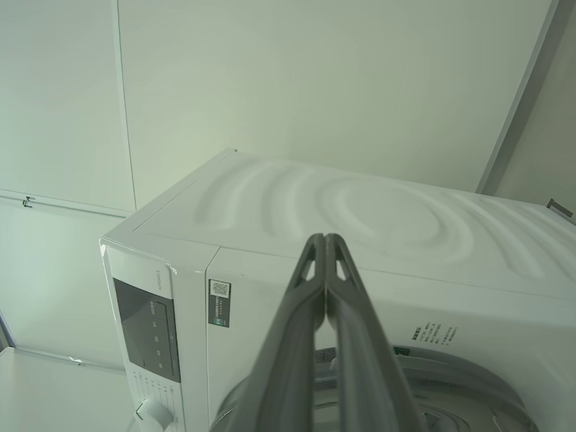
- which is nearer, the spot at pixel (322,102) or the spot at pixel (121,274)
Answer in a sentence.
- Between the spot at pixel (322,102) and the spot at pixel (121,274), the one that comes first in depth is the spot at pixel (121,274).
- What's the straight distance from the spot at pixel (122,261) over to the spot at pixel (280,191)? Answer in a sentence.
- Between the spot at pixel (122,261) and the spot at pixel (280,191), the distance is 25.2 centimetres.
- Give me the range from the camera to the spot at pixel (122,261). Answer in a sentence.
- The estimated depth of the spot at pixel (122,261) from the camera is 31.4 centimetres.
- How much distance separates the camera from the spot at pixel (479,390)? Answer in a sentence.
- The estimated depth of the spot at pixel (479,390) from the camera is 29.3 centimetres.
